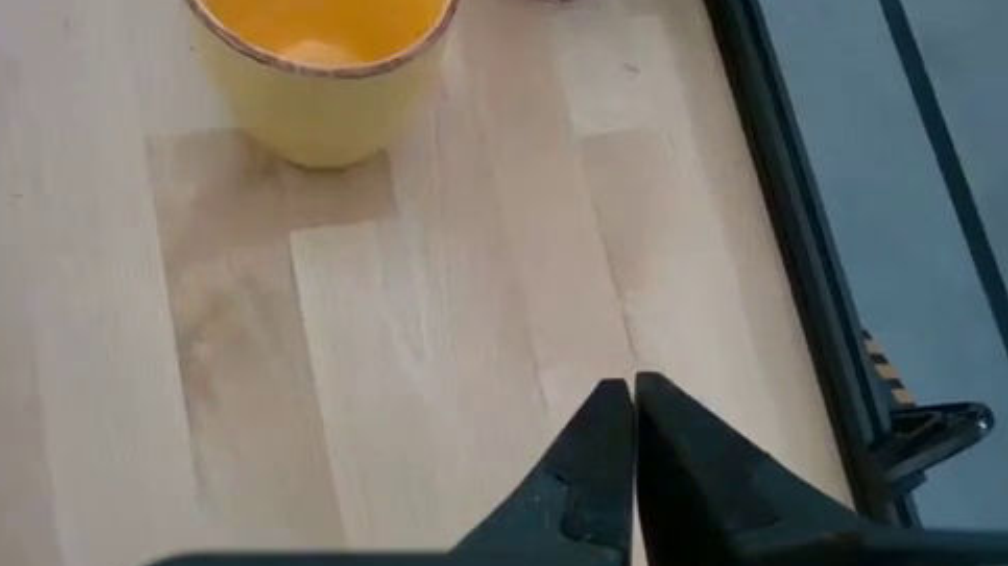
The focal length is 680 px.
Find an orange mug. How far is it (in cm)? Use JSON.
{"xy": [322, 3], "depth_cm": 27.7}
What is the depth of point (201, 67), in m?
0.284
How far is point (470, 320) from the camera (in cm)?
29.7
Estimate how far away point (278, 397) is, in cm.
26.5
